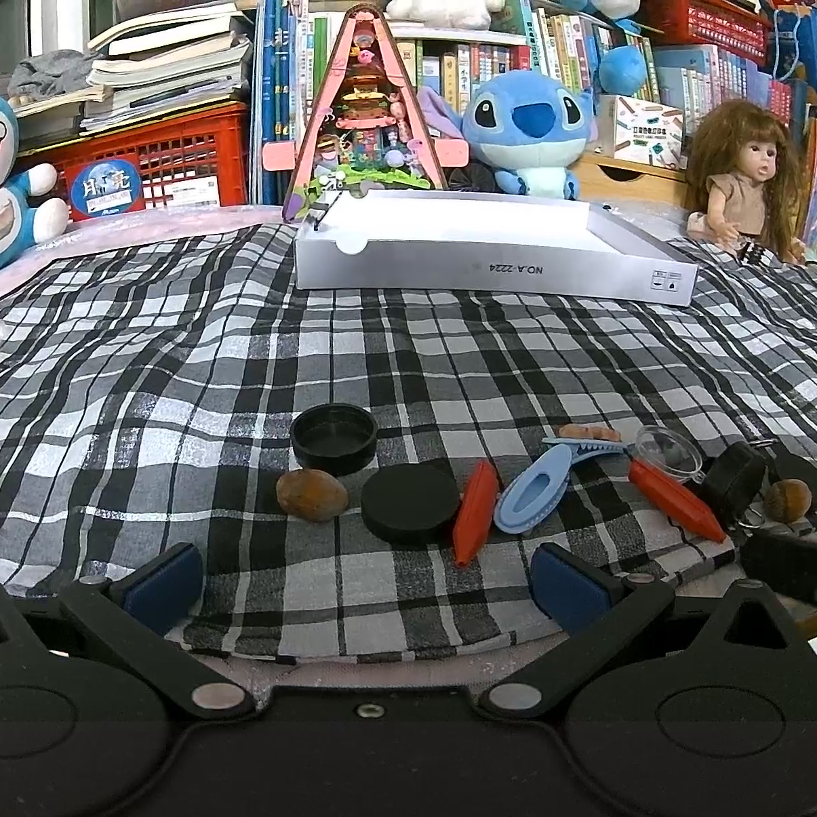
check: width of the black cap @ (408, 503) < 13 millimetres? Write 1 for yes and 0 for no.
0
